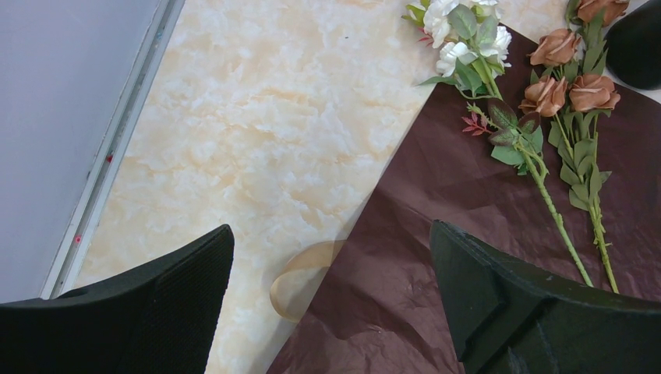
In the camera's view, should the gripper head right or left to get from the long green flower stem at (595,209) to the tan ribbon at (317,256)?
left
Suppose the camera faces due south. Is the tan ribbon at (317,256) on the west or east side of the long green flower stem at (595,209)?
east
